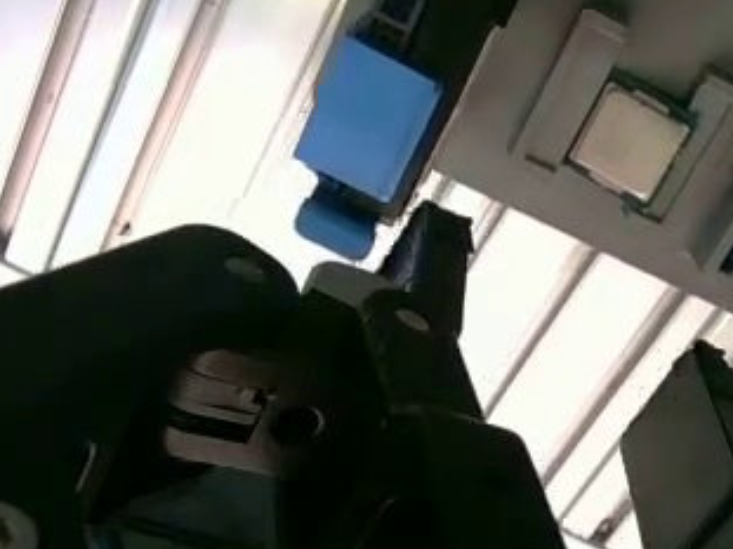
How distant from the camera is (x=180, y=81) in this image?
35.4 cm

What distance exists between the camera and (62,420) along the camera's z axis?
3.27 inches

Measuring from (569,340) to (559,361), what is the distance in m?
0.010

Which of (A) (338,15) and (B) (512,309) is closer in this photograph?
(A) (338,15)

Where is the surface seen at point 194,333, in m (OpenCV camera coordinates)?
(-0.017, 0.006, 0.100)

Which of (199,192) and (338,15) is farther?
(199,192)

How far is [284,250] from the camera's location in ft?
1.225

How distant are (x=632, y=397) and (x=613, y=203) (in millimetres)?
90

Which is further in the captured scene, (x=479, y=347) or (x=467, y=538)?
(x=479, y=347)

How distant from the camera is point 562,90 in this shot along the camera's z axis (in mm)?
320

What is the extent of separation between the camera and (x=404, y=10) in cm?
18.2

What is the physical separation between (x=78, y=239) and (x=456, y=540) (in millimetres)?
328

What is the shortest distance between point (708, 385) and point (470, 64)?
79 mm

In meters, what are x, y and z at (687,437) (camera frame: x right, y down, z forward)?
(0.049, 0.025, 0.137)

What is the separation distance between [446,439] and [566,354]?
0.956ft

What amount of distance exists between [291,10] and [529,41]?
83mm

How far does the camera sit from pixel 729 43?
31.3cm

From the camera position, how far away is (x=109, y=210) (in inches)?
14.88

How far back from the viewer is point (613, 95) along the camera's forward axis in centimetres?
31.9

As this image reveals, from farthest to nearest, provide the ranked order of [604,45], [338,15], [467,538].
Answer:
[338,15] > [604,45] > [467,538]

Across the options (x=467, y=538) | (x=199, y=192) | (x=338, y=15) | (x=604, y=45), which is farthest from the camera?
(x=199, y=192)

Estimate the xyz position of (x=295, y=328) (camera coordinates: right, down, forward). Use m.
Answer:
(-0.008, 0.006, 0.111)

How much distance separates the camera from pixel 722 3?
1.012 feet
